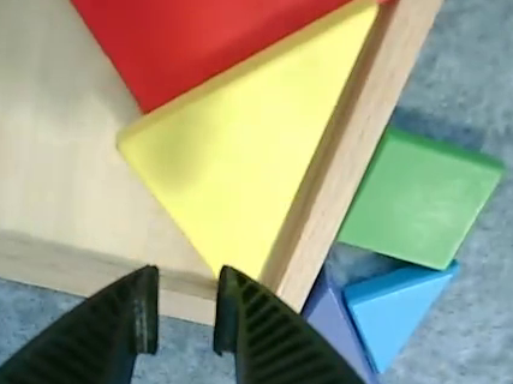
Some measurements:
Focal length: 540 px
In a selfie-style mirrored version of this photo, is the green square on the left side?
Answer: yes
With y growing downward, would a filter keeping objects whose y is greater than the y of the blue triangle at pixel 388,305 keep the green square?
Answer: no
Moving sideways, through which edge could the green square leave the frame only after the longer trip: left or right?
Answer: left
With image rows numbered from the top starting at zero, is the row number of the blue triangle smaller than that of the green square?
Answer: no
After spinning the image half a turn, is the square wooden tray at pixel 24,195 on the right-hand side?
Answer: yes
